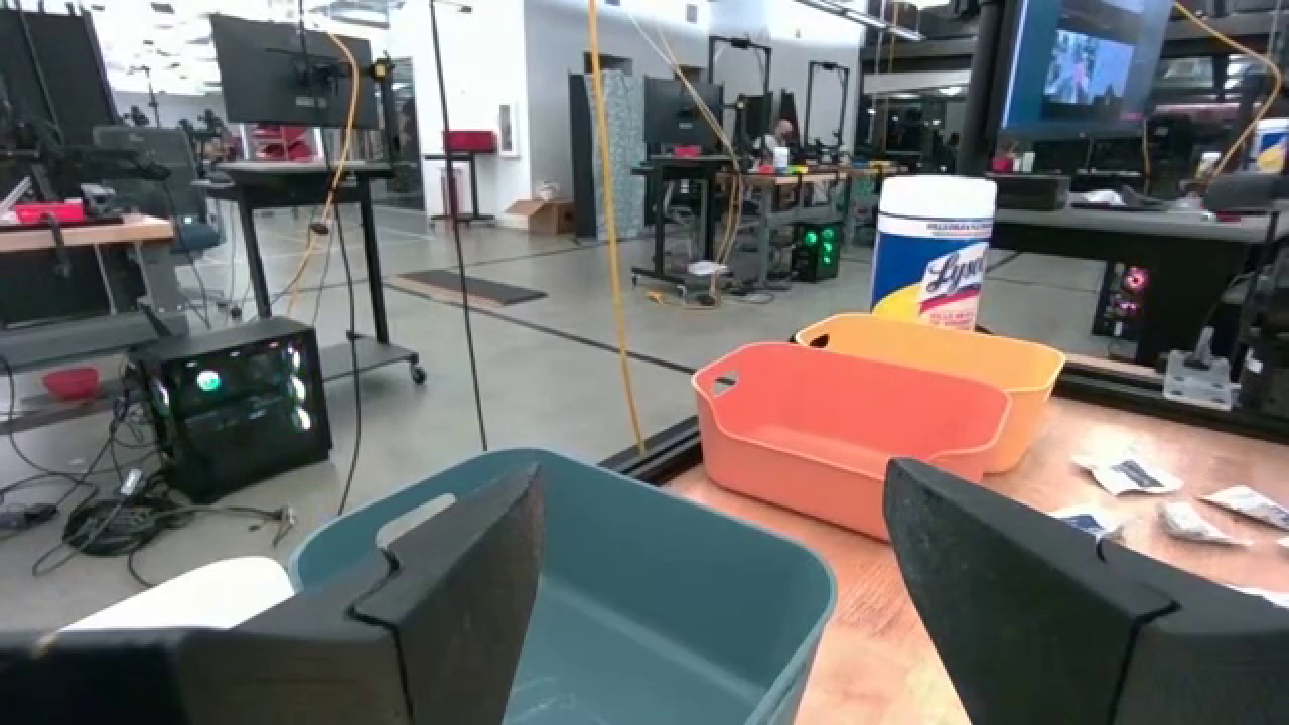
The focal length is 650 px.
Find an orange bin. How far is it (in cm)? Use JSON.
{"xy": [820, 413], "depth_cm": 55.7}
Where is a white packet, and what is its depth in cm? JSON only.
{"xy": [1237, 500], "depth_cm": 47.4}
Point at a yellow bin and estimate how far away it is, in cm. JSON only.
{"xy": [1018, 365], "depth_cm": 57.7}
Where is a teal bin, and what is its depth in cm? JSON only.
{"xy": [681, 611], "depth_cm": 32.0}
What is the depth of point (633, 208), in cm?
458.7
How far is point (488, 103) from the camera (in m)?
4.997
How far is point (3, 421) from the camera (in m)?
1.976
